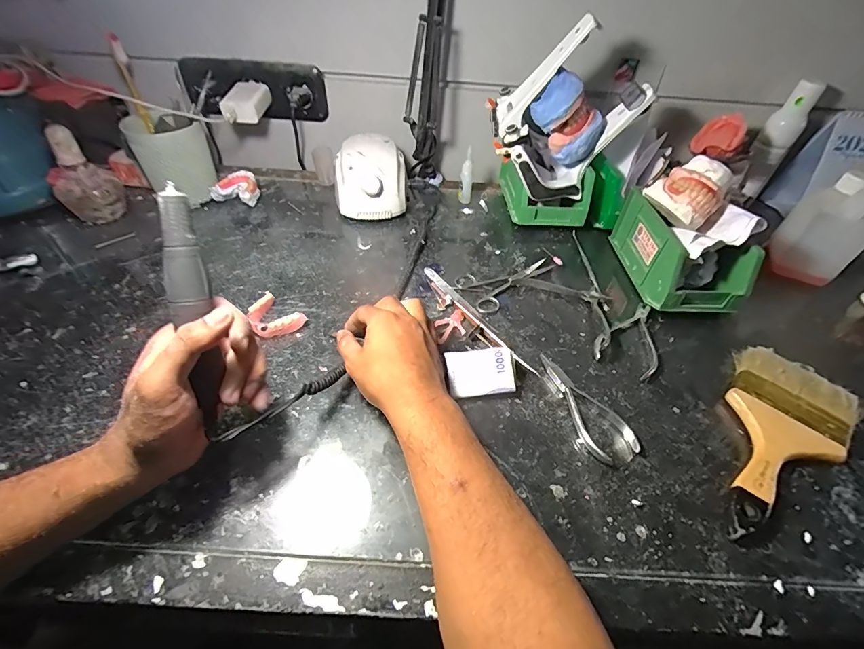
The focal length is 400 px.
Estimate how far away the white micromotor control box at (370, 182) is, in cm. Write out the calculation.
Edges: (370, 133), (370, 220)
True span across the view ≈ 13.4 cm
Span in the image = 220 - 133 = 87 px
Depth = focal length · true span / span in the image = 400 · 13.4 / 87 = 61.6 cm
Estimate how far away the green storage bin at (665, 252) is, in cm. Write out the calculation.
Edges: (611, 232), (747, 296)
True span across the view ≈ 19.4 cm
Span in the image = √((747 - 611)² + (296 - 232)²) = 150 px
Depth = focal length · true span / span in the image = 400 · 19.4 / 150 = 51.7 cm
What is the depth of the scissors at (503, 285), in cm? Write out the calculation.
Edges: (457, 287), (562, 263)
True span across the view ≈ 14.0 cm
Span in the image = √((562 - 457)² + (287 - 263)²) = 108 px
Depth = focal length · true span / span in the image = 400 · 14.0 / 108 = 51.9 cm
